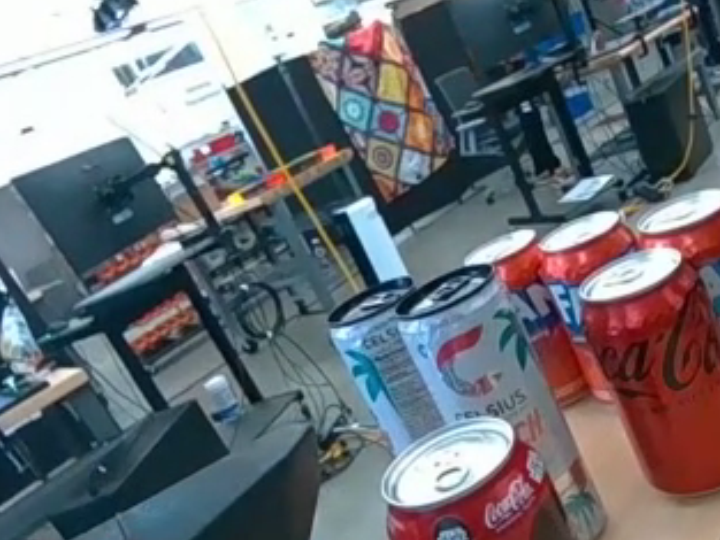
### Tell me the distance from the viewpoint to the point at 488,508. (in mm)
about 249 millimeters

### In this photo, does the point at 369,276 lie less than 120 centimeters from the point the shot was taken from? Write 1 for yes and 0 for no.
0

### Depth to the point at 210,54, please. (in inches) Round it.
about 212 inches

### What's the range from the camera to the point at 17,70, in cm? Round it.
about 479 centimeters

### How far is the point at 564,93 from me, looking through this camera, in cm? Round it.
about 460 centimeters

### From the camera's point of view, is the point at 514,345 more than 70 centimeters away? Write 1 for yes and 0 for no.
0

